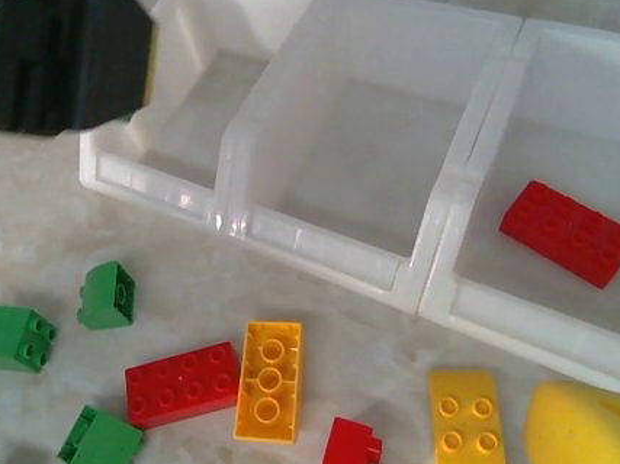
Q: Length of the yellow brick located at x=269, y=386? Reply in plain English.
A: Around 6.3 cm long.
Q: For a 2 cm opening, is the yellow brick located at x=269, y=386 narrow enough? Write 1 for yes and 0 for no.
A: 0
Q: The white three-part tray and the yellow brick located at x=269, y=386: which of them is farther from the lens? Reply in plain English.
A: The white three-part tray, it's more distant.
Q: distance camera the red lego located at x=553, y=225
Reply in plain English.
A: It's about 32.0 cm away.
